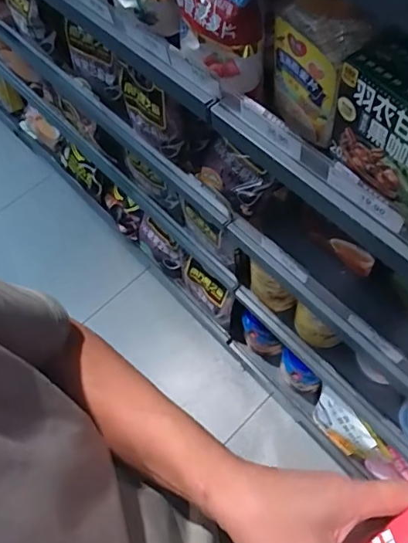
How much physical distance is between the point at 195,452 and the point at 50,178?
1690mm

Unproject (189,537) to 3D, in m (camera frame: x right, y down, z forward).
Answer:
(-0.010, 0.203, 0.381)

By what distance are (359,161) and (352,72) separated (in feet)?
0.34

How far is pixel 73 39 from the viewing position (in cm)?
91.9

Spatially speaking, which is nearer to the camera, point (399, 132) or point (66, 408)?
point (66, 408)

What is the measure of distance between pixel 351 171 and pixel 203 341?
43.22 inches

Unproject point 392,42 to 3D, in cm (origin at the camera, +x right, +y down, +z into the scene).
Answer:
(16.8, -20.5, 40.5)

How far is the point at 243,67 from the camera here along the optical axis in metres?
0.53

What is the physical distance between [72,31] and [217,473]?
855mm

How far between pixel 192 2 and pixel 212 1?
2.6cm

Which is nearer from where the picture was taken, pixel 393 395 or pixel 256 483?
pixel 256 483

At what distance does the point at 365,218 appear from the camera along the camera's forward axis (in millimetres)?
531

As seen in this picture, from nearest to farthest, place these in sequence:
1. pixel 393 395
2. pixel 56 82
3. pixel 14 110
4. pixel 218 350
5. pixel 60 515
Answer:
pixel 60 515 < pixel 393 395 < pixel 56 82 < pixel 218 350 < pixel 14 110

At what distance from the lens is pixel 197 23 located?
1.701ft

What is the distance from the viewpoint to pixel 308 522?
0.980ft

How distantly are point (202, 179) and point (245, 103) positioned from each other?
1.043 feet

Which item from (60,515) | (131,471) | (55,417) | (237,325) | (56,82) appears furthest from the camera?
(237,325)

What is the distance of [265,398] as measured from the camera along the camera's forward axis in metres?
1.44

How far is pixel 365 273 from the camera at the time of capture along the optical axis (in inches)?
30.38

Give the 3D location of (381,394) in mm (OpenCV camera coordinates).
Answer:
(366, 251, 976)

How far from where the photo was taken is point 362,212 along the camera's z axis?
524 mm

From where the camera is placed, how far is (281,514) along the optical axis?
0.31m

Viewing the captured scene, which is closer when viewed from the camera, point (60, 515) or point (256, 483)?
point (60, 515)
